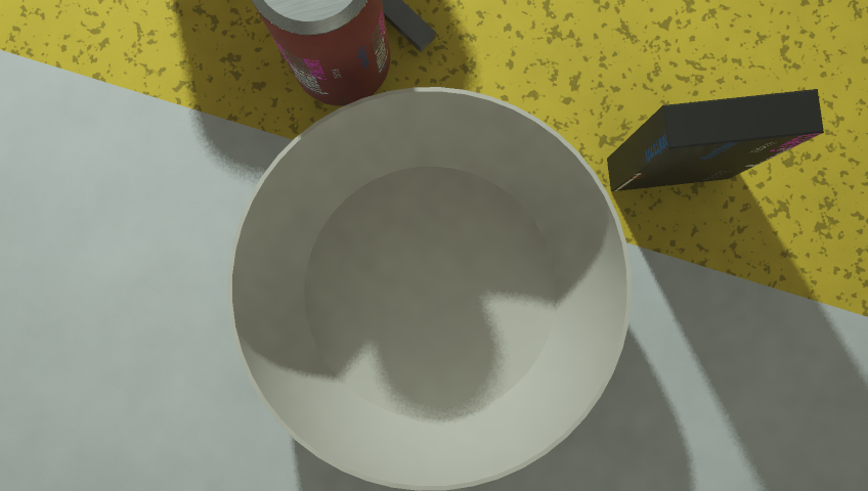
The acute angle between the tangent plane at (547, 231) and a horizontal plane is 57°.
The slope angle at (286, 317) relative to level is 64°.
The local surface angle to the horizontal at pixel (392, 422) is 58°.
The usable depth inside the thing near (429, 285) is 7.6 cm.
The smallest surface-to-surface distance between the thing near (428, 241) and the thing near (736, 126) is 2.0 cm.
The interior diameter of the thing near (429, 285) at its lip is 17.6 cm.
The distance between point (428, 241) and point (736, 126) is 17.9 cm.
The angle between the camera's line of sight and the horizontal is 85°.
